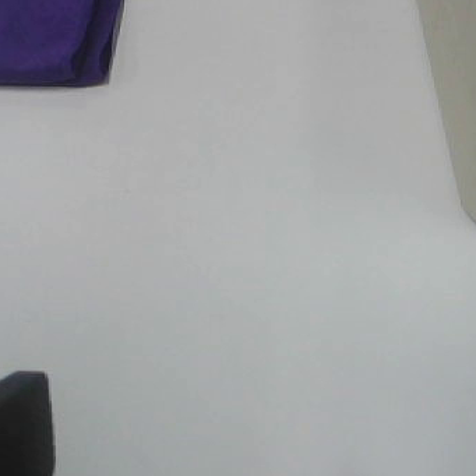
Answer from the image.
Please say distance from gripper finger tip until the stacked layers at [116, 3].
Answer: 17.5 inches
